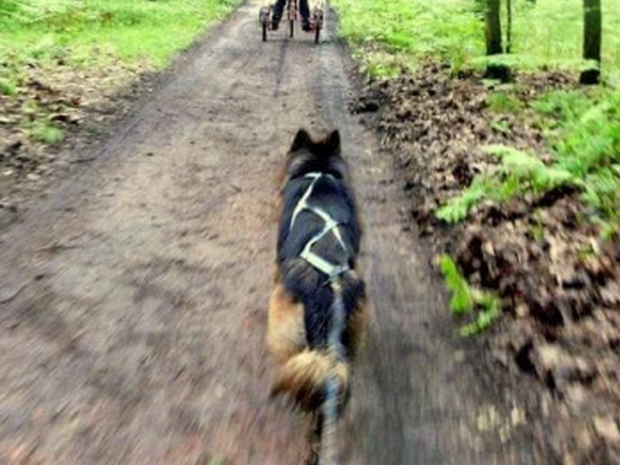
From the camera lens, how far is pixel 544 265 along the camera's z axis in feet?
14.8

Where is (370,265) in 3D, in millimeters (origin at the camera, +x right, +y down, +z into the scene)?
(465, 249, 4971)

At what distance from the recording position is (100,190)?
20.8 ft

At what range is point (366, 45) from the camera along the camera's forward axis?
48.3 ft

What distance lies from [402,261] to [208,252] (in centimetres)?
151

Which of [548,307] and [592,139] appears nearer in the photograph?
[548,307]

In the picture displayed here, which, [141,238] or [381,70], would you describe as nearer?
[141,238]

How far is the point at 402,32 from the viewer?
45.5 feet

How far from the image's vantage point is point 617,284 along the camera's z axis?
4092mm

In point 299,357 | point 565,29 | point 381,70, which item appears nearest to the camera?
point 299,357

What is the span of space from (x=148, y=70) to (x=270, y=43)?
425 centimetres

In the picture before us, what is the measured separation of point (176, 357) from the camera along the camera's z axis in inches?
151

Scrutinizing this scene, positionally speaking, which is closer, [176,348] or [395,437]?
[395,437]

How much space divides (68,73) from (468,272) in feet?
27.5

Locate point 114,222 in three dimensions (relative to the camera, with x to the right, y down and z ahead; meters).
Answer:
(-1.64, -0.09, 5.66)

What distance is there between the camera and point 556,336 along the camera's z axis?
150 inches

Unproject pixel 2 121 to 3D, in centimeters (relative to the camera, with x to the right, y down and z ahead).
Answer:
(-357, -130, 787)

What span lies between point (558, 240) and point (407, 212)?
5.09 ft

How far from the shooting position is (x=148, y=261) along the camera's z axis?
16.4 ft

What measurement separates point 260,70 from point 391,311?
8.72 m

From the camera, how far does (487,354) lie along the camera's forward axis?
3845mm

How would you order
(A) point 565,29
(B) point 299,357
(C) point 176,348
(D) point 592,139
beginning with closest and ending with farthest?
(B) point 299,357
(C) point 176,348
(D) point 592,139
(A) point 565,29

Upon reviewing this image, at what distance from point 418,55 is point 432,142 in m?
5.96
